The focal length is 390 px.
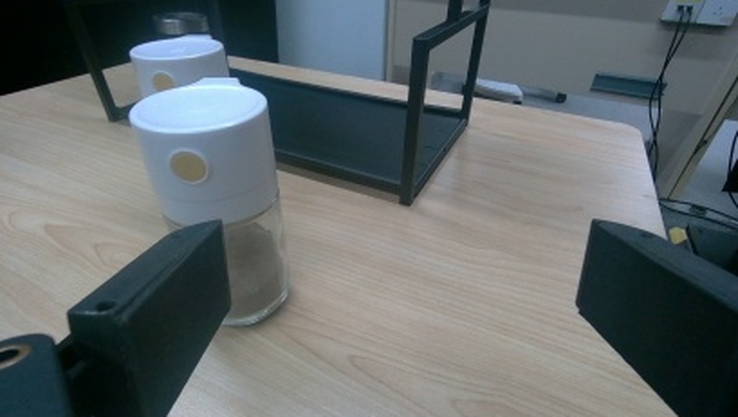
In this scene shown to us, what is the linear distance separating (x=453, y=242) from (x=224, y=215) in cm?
21.1

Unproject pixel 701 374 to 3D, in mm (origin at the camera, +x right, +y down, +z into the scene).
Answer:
(55, 28, 65)

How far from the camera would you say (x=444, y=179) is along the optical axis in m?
0.442

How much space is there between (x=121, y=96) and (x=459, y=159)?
1.841 feet

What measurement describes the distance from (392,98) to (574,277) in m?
0.391

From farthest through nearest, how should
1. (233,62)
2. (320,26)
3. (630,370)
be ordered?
(320,26) > (233,62) > (630,370)

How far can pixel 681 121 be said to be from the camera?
1.410 meters

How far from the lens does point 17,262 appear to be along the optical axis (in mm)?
325

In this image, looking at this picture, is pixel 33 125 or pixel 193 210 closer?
pixel 193 210

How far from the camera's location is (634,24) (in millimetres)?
1309

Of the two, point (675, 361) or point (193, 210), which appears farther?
point (193, 210)

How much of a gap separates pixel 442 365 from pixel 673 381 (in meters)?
0.195

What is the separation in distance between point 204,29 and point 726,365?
568 mm

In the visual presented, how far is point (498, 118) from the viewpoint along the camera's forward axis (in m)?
0.591

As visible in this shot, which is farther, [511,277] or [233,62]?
[233,62]

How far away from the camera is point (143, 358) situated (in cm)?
6.2

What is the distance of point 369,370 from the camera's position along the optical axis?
0.814 feet

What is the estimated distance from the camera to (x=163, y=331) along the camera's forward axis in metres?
0.067

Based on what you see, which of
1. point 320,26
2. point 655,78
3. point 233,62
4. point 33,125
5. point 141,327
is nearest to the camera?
point 141,327

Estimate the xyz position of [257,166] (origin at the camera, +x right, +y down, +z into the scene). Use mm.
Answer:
(-60, -22, 209)

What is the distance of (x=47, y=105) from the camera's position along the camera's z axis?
24.00 inches

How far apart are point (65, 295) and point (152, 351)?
0.305 m

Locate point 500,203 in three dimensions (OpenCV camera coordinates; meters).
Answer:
(0.136, -0.006, 0.405)
